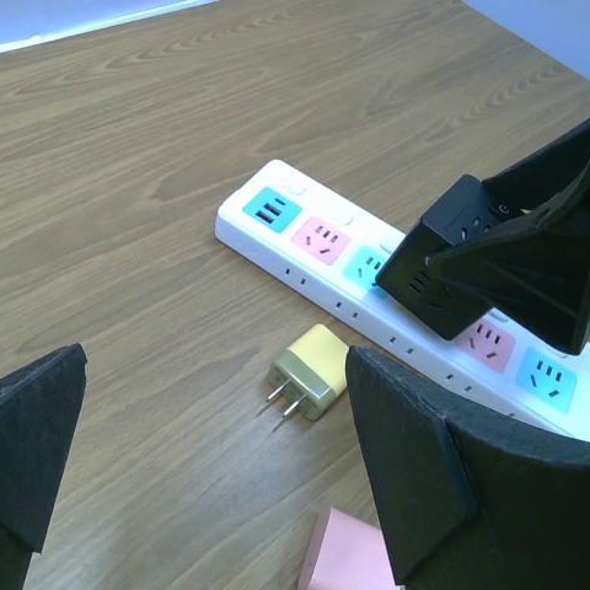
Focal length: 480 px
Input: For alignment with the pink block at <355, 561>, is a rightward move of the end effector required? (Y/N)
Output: Y.
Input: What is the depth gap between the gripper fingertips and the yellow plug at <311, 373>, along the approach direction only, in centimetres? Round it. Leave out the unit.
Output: 6
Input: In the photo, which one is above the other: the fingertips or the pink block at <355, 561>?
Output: The fingertips.
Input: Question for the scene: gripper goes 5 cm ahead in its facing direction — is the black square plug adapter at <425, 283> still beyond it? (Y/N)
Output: Y.
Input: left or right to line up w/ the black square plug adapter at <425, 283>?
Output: right
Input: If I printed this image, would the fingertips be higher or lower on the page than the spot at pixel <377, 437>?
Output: Higher.
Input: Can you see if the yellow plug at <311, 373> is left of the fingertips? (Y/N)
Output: N.
